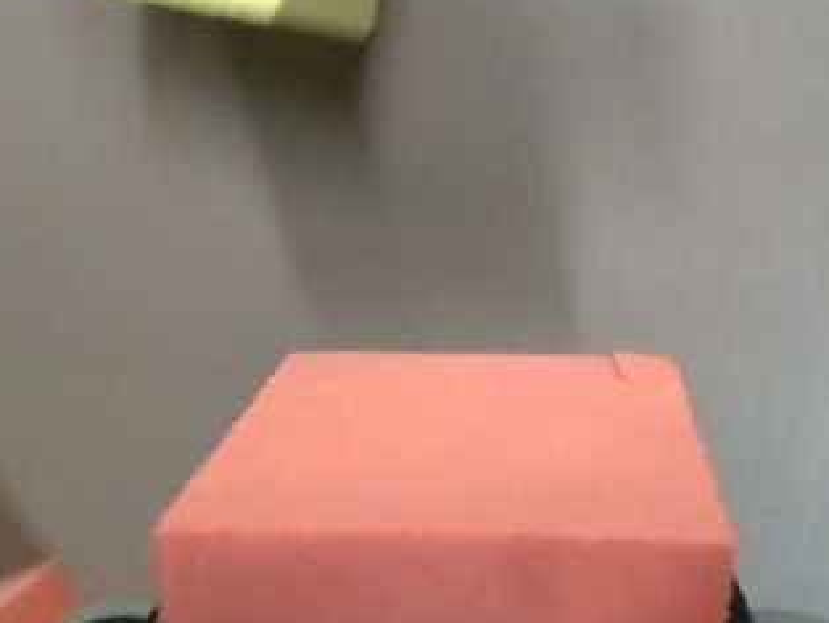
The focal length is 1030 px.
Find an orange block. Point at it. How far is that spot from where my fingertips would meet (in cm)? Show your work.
Where the fingertips would meet: pixel (472, 583), depth ≈ 16.4 cm
Orange block: pixel (450, 568), depth ≈ 10.9 cm
Ahead = object depth - fingertip depth = 10.9 - 16.4 = -5.5 cm
Right of the fingertips ≈ 0.1 cm
Down from the fingertips ≈ -2.2 cm
Total distance = √(ahead² + right² + down²) = √((-5.5)² + 0.1² + (-2.2)²) = 5.9 cm
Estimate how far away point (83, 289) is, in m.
0.27
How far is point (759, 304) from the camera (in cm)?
24.8
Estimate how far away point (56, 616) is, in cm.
26.7
